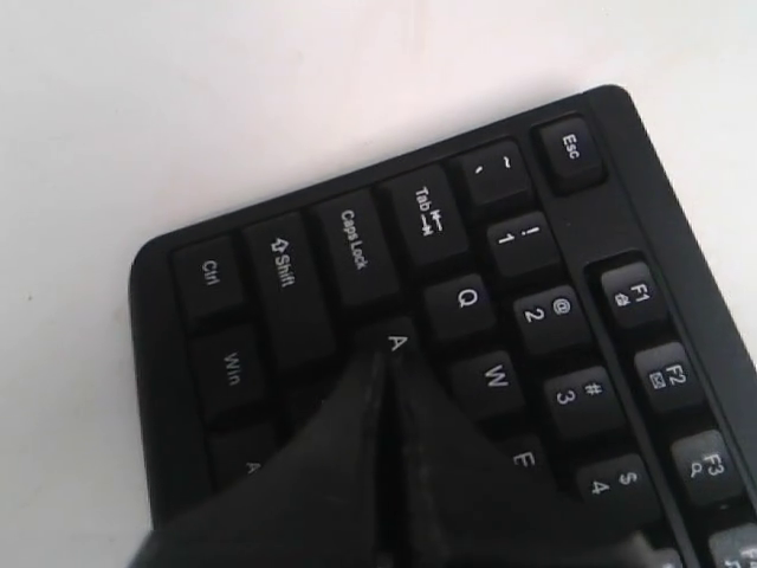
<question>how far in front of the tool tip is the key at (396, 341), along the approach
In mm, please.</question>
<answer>Looking down the gripper's axis, the fingertips are behind the key at (396, 341) by 22 millimetres.</answer>
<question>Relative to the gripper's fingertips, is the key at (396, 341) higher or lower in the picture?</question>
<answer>The key at (396, 341) is higher in the picture.</answer>
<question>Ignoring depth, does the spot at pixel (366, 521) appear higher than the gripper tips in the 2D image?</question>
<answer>Nope.</answer>
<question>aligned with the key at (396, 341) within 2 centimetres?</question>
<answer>yep</answer>
